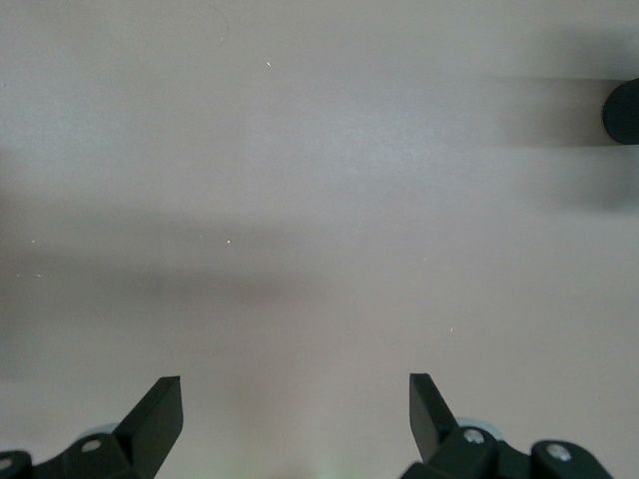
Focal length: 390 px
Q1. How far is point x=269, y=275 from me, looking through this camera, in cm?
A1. Depth: 62.2 centimeters.

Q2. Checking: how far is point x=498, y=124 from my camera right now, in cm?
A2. Depth: 58.5 centimeters.

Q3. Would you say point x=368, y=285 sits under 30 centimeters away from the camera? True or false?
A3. False.

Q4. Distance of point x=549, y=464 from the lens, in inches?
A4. Somewhere near 3.6 inches.

